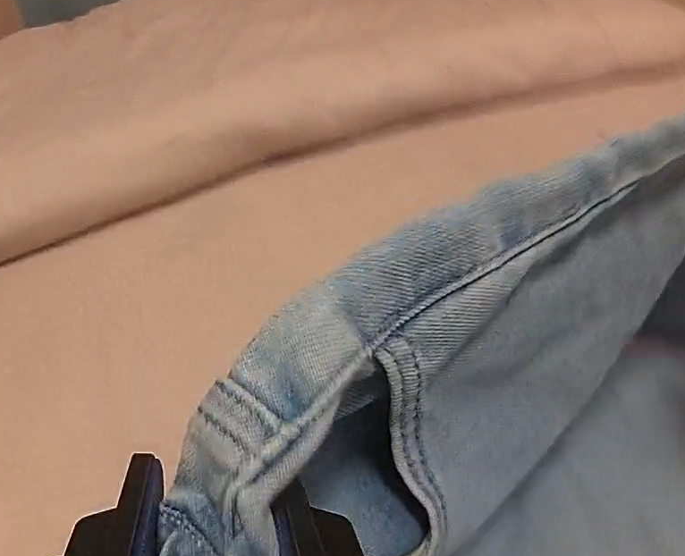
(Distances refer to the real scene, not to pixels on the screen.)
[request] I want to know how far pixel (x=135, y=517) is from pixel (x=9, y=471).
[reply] 25.9 cm
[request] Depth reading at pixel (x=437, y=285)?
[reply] 12.0 cm
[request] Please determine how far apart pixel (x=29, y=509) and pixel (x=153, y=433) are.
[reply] 8.7 cm
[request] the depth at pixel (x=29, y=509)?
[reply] 25.6 cm
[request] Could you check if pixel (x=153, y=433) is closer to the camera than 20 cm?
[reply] no
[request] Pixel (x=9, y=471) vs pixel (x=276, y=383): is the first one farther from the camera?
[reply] yes
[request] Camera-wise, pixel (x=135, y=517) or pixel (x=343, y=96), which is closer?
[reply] pixel (x=135, y=517)
